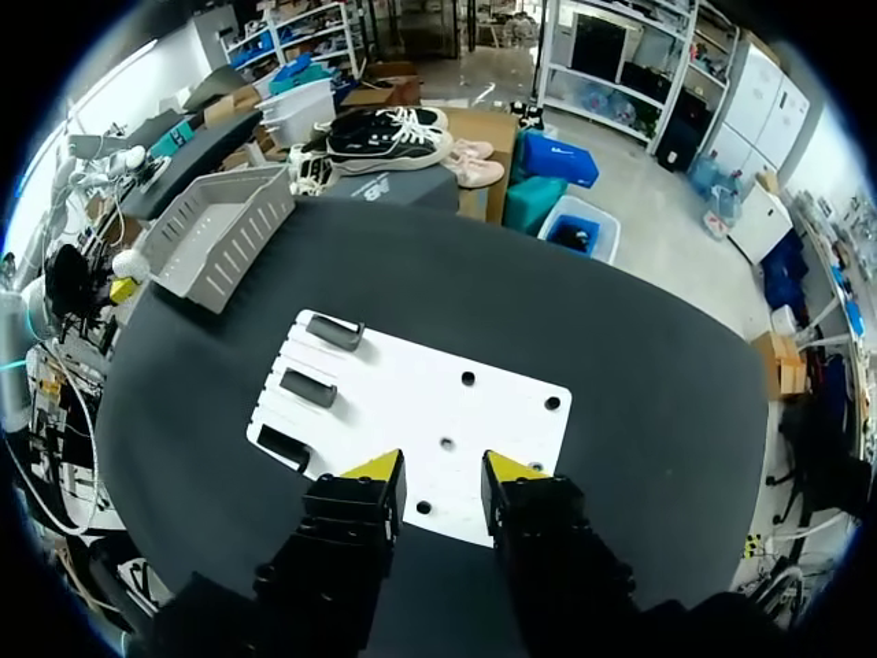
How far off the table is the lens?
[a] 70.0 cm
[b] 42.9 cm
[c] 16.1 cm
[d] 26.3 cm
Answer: d
